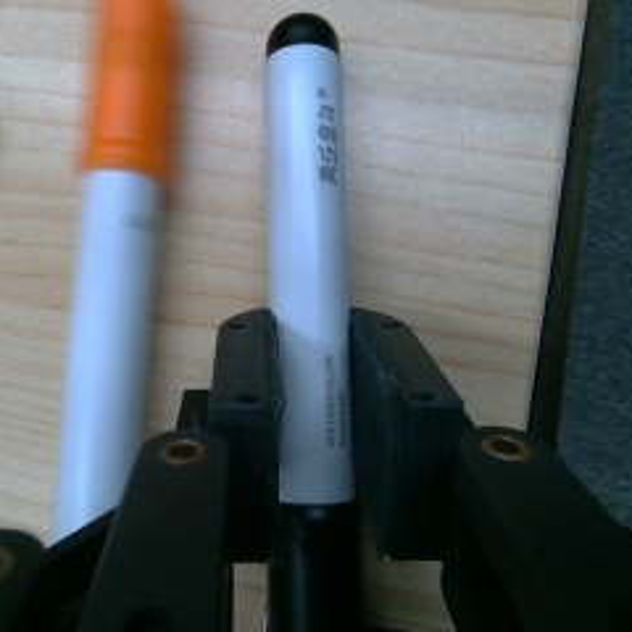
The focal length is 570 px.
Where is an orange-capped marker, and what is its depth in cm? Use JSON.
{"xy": [117, 225], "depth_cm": 10.9}
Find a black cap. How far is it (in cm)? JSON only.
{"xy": [304, 32], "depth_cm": 9.0}
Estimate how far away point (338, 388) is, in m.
0.085
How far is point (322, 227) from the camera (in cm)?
8.7
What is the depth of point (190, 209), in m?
0.120
